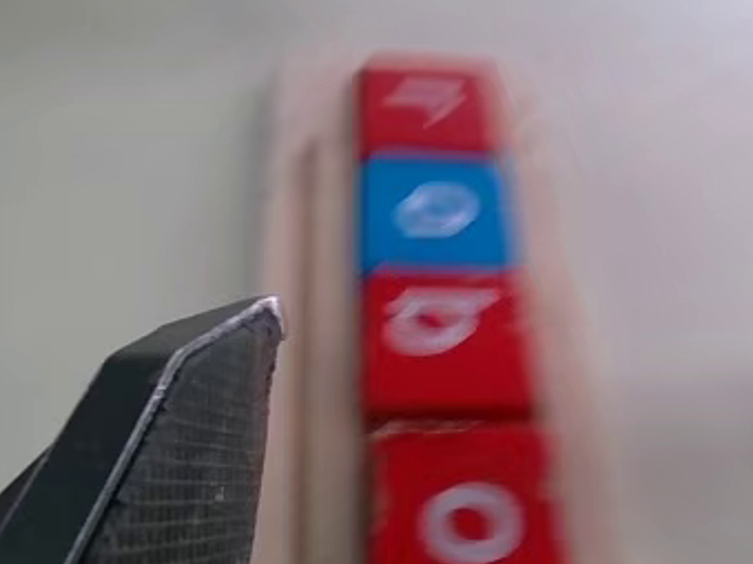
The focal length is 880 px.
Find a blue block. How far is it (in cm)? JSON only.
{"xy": [432, 213], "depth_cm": 18.7}
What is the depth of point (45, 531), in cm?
5.9
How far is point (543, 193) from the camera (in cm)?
20.6
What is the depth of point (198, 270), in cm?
18.0
